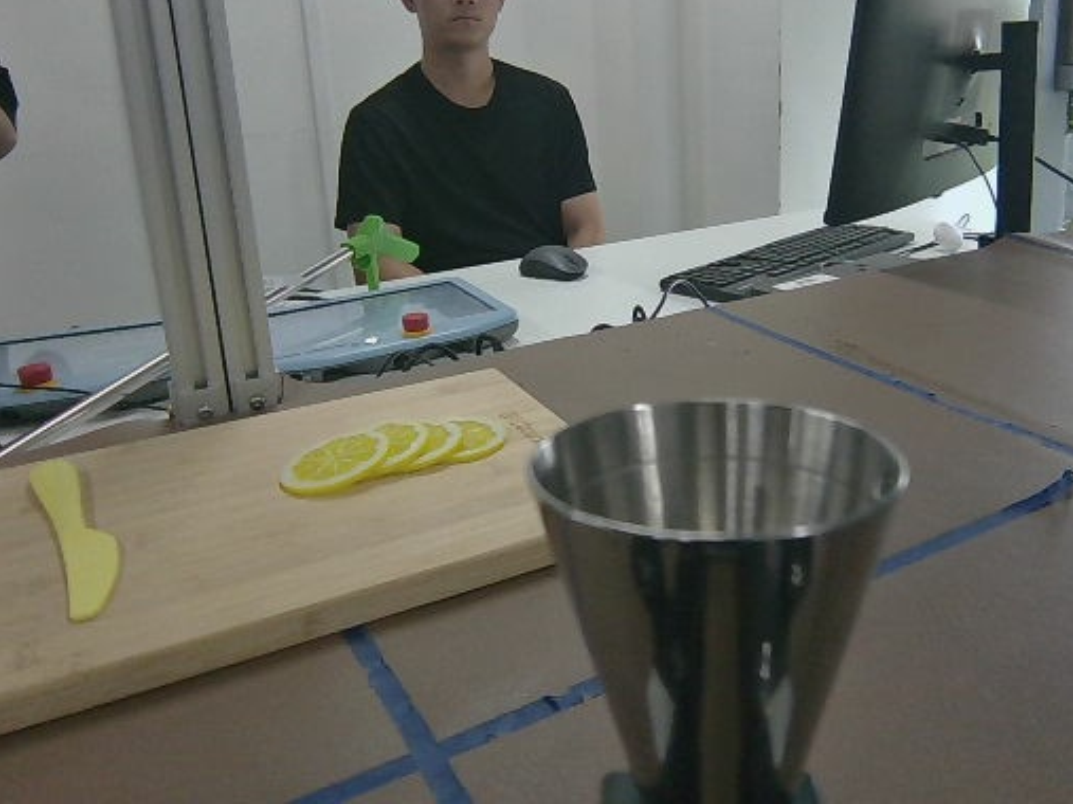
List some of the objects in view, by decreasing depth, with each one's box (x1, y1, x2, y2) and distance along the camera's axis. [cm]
1. black computer mouse: [519, 245, 588, 281], 139.7 cm
2. black keyboard: [660, 224, 914, 303], 131.5 cm
3. yellow lemon slice: [447, 417, 506, 463], 56.5 cm
4. yellow lemon slice: [400, 419, 461, 472], 55.4 cm
5. yellow lemon slice: [375, 421, 430, 476], 54.7 cm
6. yellow lemon slice: [279, 432, 389, 495], 52.5 cm
7. yellow plastic knife: [30, 459, 121, 622], 44.9 cm

